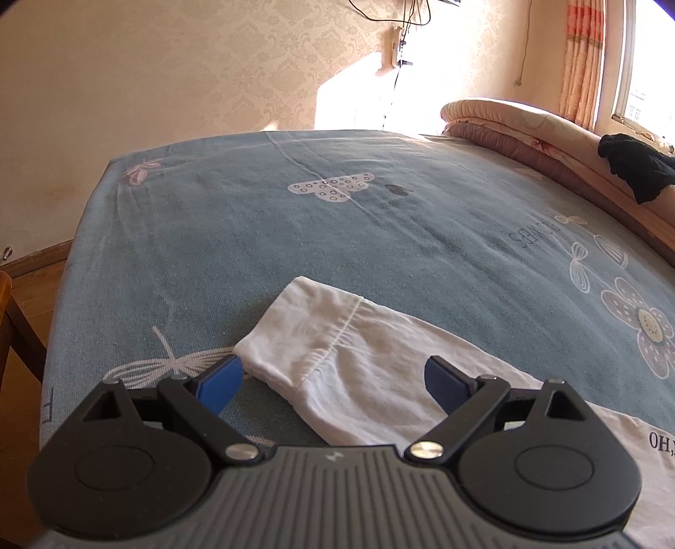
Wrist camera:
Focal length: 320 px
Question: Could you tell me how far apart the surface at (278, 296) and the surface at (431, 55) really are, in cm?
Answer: Straight line: 162.4 centimeters.

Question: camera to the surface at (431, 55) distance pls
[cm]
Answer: 122.0 centimeters, roughly.

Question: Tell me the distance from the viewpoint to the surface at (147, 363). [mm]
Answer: 175 millimeters from the camera.

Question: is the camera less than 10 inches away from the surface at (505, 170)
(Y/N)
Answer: N

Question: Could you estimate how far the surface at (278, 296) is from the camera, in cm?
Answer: About 21.4 centimeters.

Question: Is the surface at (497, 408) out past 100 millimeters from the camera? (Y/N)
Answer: N

